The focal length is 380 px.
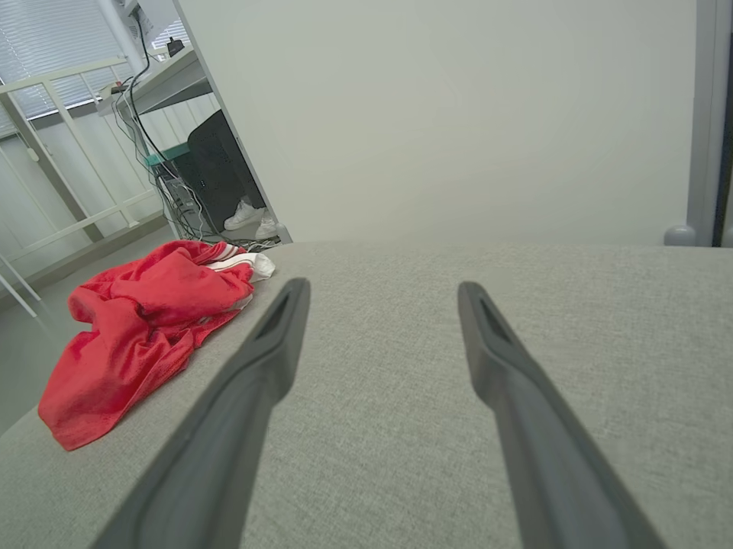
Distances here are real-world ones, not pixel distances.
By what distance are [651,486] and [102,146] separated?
324.5 cm

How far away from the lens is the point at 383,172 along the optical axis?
781 millimetres

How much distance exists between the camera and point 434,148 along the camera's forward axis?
677 mm

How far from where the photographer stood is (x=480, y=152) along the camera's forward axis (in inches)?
24.62

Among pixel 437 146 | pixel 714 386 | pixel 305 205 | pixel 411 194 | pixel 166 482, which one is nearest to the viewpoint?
pixel 166 482

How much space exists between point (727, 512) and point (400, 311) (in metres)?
0.231

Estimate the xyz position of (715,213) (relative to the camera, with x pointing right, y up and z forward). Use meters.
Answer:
(0.484, 0.085, 0.476)

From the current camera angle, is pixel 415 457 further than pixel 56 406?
No

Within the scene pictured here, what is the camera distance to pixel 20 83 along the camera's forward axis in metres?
2.262

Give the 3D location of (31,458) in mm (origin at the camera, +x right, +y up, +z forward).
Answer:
(-295, -163, 331)

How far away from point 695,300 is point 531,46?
0.429 m

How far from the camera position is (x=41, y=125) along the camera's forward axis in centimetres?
240.5

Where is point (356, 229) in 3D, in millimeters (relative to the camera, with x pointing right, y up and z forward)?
(-26, 114, 937)

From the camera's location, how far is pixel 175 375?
1.167ft

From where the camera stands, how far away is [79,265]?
8.720 ft

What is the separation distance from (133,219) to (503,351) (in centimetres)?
320.0

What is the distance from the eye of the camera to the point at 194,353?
379 millimetres

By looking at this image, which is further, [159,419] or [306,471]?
[159,419]

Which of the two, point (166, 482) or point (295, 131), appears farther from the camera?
point (295, 131)

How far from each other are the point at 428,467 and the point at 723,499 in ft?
0.412

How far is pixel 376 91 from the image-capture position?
687 mm

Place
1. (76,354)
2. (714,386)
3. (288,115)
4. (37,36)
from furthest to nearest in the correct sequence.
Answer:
(37,36) > (288,115) > (76,354) > (714,386)

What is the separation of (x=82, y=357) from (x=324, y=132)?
2.083 ft
